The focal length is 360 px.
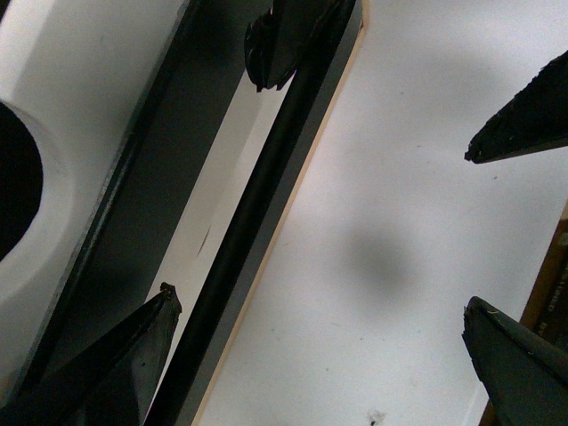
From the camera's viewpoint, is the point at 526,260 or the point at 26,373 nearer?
the point at 26,373

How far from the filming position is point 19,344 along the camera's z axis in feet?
0.269

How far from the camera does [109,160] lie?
84 millimetres

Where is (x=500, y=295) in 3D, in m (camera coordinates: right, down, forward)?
(0.123, 0.047, 0.199)

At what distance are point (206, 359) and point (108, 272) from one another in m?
0.034

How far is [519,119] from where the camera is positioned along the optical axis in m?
0.099

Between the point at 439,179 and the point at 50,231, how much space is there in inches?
7.93

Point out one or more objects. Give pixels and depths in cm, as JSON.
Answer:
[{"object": "white-fronted drawer", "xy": [79, 89], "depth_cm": 7.2}]

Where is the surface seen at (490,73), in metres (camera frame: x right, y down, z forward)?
(0.125, -0.085, 0.214)

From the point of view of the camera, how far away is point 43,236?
0.080 meters

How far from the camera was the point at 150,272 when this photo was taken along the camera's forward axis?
11.1cm

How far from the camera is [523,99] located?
9.9 centimetres

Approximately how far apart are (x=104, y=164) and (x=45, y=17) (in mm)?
31

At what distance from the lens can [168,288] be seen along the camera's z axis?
95 millimetres

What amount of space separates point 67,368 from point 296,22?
9.3cm

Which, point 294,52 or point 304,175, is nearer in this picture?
point 294,52

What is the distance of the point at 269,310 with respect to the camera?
0.768 ft

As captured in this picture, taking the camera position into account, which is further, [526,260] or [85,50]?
[526,260]
